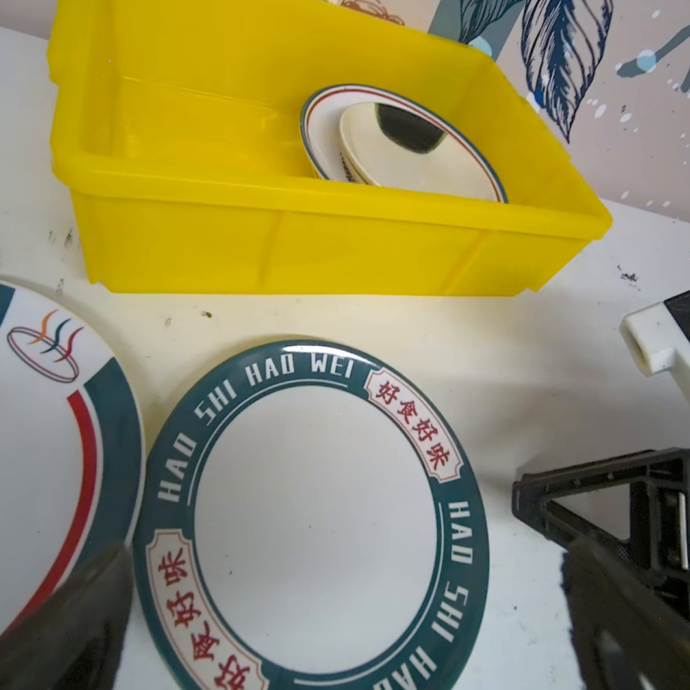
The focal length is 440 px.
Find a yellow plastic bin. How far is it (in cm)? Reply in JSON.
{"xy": [190, 56], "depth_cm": 37.8}
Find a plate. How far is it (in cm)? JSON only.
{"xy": [311, 538], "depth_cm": 22.2}
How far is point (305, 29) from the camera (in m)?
0.387
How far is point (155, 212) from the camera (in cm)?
21.9
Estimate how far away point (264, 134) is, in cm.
40.5
